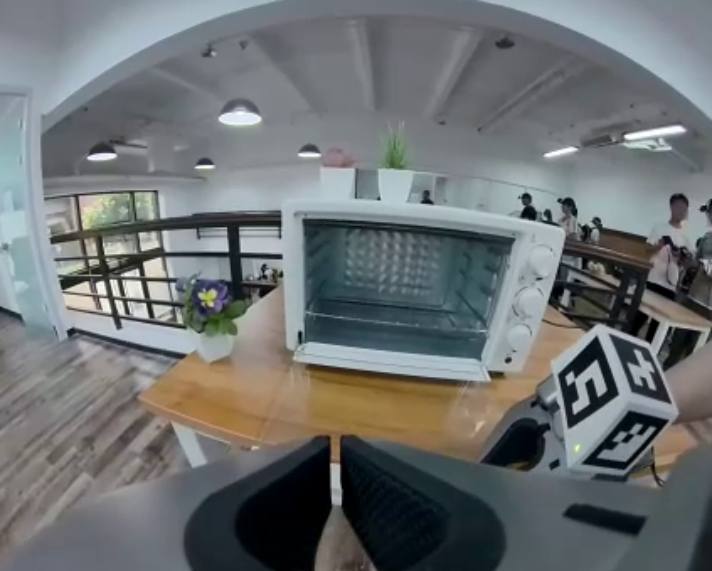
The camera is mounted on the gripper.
How far does pixel [290, 101] lie from the point of view of this shot? Measure in cm. Roughly 443.7 centimetres.
Pixel [322, 344] — depth? Measure in cm. Estimated at 42.7 centimetres.
Does pixel [111, 170] or pixel [330, 341] sit farther from the camera? Pixel [111, 170] is the more distant one.
Next, the distance between pixel [409, 482] and pixel [322, 344]. Measure in cm. roughly 38.1 centimetres
Is pixel [273, 106] or pixel [361, 433] the nearer one? That's pixel [361, 433].
distance pixel [111, 170] and pixel [330, 341]
Measure in cm. approx 613.2 centimetres
Judging from the image, how far is pixel [361, 433] from pixel [290, 101]? Measure in cm. Around 581.4 centimetres.
